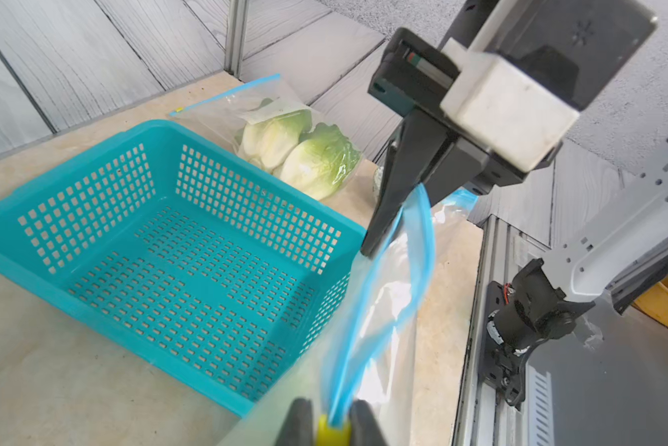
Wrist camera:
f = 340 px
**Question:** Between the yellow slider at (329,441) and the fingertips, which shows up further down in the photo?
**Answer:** the yellow slider at (329,441)

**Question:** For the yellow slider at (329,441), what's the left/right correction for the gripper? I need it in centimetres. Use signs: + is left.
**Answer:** -0.2

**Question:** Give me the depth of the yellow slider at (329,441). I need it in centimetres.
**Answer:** 8.3

